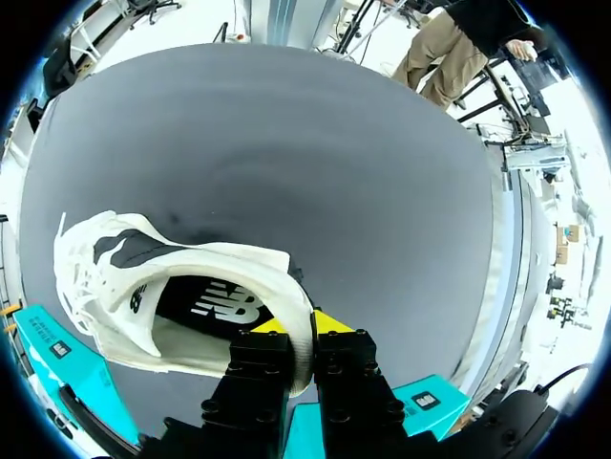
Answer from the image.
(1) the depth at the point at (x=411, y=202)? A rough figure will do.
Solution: It's about 31 cm away.
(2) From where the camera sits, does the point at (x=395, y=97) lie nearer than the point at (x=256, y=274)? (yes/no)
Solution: No
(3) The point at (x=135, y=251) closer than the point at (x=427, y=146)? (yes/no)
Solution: Yes
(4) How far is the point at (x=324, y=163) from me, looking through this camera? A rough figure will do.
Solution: I'd say 27 cm.
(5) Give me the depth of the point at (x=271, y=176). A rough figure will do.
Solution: About 26 cm.
